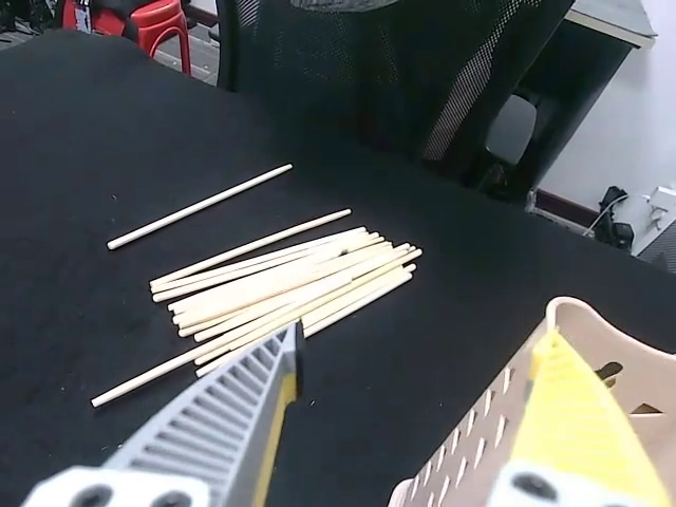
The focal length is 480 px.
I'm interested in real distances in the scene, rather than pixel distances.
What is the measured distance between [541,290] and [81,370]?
0.39 m

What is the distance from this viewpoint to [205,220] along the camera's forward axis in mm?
432

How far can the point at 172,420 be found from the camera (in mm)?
94

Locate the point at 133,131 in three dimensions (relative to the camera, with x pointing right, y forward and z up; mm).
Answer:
(-214, 503, 128)

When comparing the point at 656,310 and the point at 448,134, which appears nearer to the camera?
the point at 656,310

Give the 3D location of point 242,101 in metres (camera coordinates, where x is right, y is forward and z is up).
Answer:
(-0.118, 0.594, 0.188)

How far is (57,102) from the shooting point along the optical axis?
509 millimetres

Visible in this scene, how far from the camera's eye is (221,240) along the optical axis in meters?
0.42

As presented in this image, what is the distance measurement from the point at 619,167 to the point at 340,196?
1.39 m

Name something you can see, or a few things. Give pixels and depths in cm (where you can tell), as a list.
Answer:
- basket (476, 465)
- single stick (201, 206): 44.1 cm
- chopsticks (286, 285): 39.4 cm

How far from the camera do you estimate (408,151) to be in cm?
70.8

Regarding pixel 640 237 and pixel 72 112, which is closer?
pixel 72 112

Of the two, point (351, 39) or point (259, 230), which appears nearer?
point (259, 230)

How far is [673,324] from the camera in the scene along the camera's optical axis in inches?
18.08

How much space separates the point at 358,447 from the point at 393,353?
3.19 inches

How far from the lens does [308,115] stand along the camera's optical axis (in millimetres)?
708

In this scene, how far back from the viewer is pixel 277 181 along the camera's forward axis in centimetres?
49.4

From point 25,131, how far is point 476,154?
573mm
